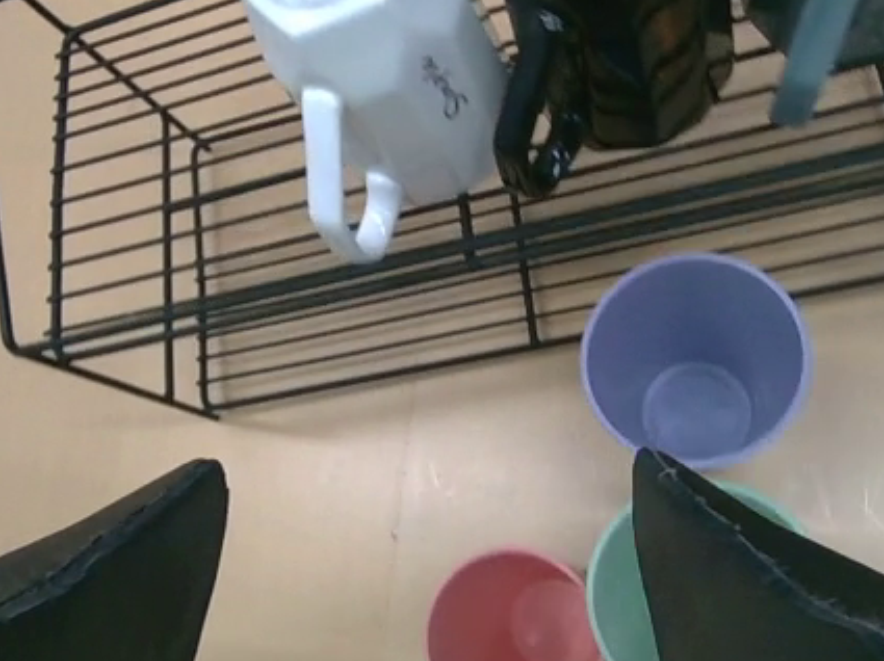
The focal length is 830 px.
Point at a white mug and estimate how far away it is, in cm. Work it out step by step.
Position in the image: (371, 42)
Endpoints: (286, 88), (484, 25)
Span in the image = √((484 − 286)² + (88 − 25)²) = 208 px
Actual span ≈ 7.2 cm
Distance from the camera = focal length × actual span ÷ span in the image = 830 × 7.2 ÷ 208 = 28.7 cm
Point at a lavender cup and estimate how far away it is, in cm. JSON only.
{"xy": [697, 364], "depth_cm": 43.5}
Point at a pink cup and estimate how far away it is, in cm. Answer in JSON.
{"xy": [514, 641], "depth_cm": 43.3}
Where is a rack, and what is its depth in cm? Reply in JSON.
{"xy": [140, 210], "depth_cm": 53.8}
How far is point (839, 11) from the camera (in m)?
0.26
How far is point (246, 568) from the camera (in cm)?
49.1
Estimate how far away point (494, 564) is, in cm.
36.3
